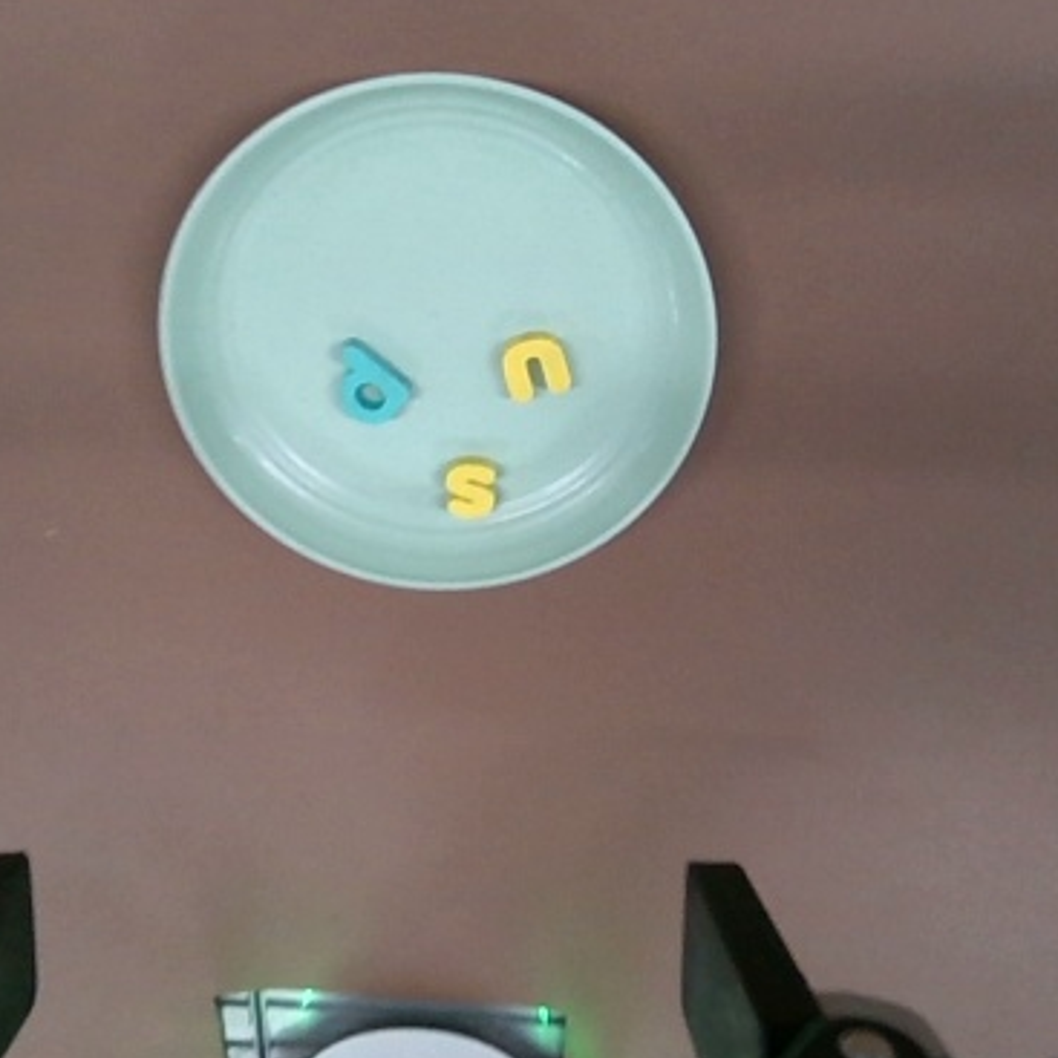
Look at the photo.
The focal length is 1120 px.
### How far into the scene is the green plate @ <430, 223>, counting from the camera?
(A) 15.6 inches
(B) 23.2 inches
(A)

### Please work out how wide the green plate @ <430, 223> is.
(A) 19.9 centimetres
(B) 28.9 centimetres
(A)

